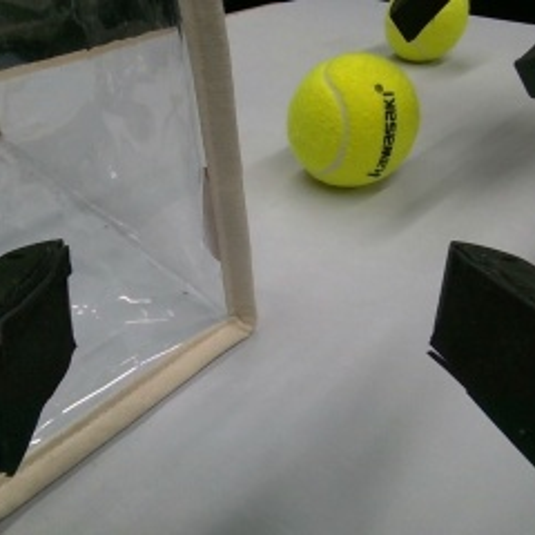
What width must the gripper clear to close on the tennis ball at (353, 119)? 6.3 cm.
